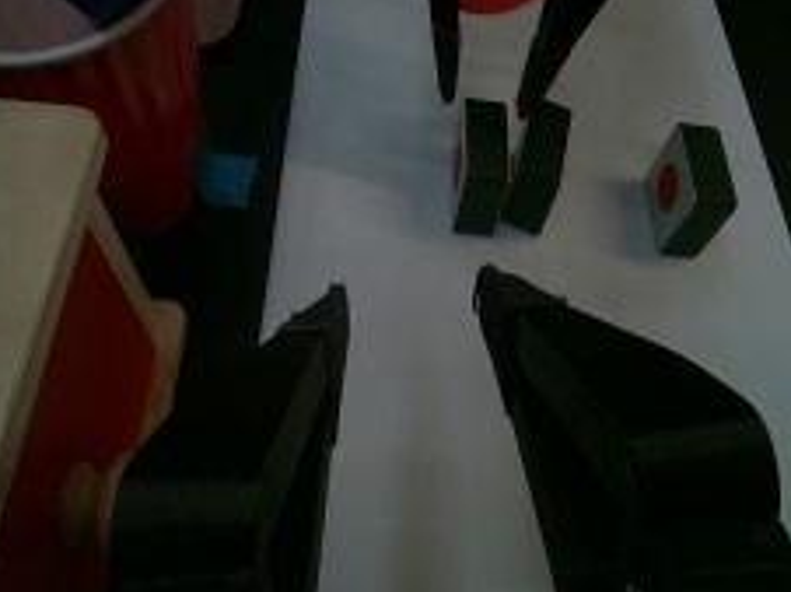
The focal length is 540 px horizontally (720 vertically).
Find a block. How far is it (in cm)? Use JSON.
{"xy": [691, 190], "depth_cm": 23.8}
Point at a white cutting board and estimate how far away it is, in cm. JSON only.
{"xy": [435, 548], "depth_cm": 20.2}
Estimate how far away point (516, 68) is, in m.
0.303
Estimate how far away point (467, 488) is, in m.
0.211
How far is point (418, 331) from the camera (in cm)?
23.7
